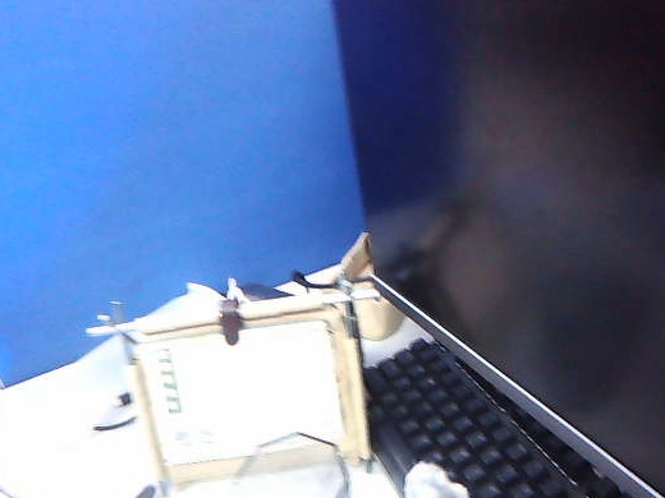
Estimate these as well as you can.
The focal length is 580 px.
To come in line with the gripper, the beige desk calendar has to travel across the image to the right.
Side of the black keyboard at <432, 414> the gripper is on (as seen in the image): left
